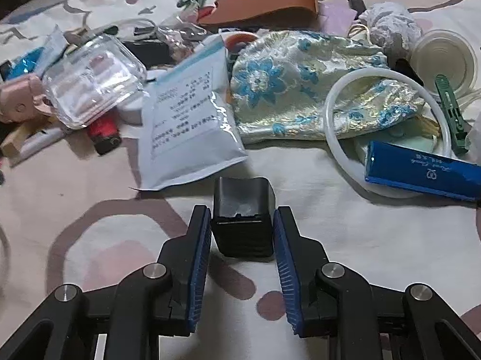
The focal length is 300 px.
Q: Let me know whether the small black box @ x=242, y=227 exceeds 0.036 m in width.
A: Nope
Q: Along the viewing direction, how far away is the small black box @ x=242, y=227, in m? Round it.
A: 0.11 m
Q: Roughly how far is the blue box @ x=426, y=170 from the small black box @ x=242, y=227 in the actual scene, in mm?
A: 91 mm
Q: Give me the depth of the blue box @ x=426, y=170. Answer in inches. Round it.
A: 5 in
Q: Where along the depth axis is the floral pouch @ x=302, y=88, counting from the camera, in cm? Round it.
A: 17 cm
